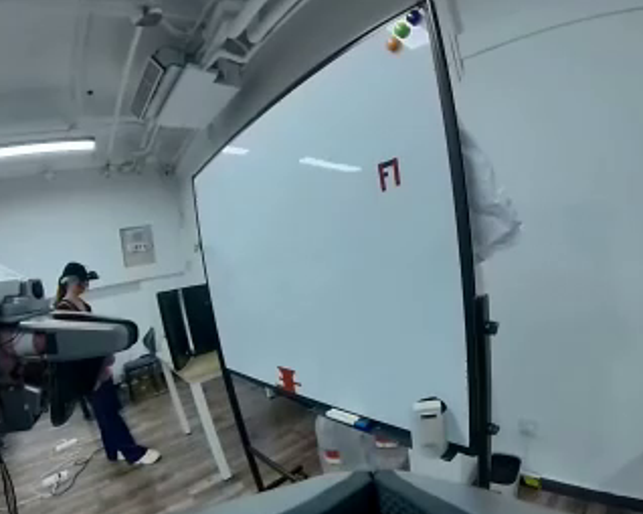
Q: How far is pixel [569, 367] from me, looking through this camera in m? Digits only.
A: 0.97
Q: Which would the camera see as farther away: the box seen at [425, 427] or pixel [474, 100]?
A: pixel [474, 100]
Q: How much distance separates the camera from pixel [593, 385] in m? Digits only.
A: 0.89
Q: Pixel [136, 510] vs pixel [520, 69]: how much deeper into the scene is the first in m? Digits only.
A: 0.23
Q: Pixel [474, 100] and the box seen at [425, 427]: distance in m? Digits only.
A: 1.44
